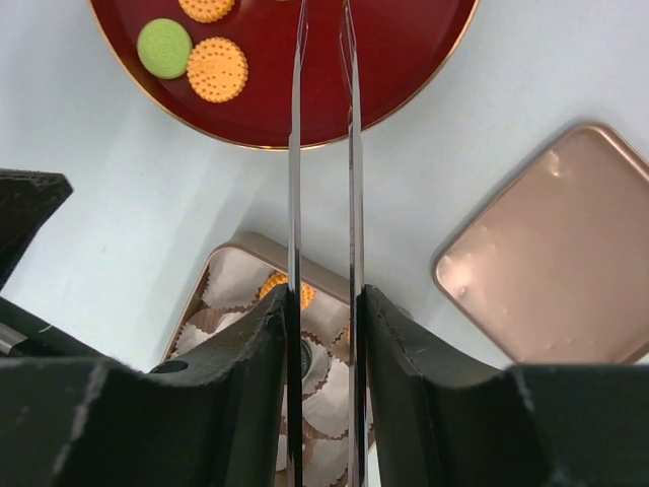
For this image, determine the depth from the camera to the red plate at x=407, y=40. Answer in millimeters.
The red plate at x=407, y=40 sits about 305 millimeters away.
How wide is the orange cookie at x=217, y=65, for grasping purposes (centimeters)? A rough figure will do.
Around 5 centimeters across.
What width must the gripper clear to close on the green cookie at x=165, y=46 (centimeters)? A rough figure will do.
roughly 4 centimeters
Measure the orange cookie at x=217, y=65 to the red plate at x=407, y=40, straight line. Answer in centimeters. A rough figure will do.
Looks like 15 centimeters.
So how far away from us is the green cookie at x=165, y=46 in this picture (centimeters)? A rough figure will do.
Somewhere near 31 centimeters.
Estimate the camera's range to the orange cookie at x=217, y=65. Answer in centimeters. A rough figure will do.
31 centimeters, roughly.
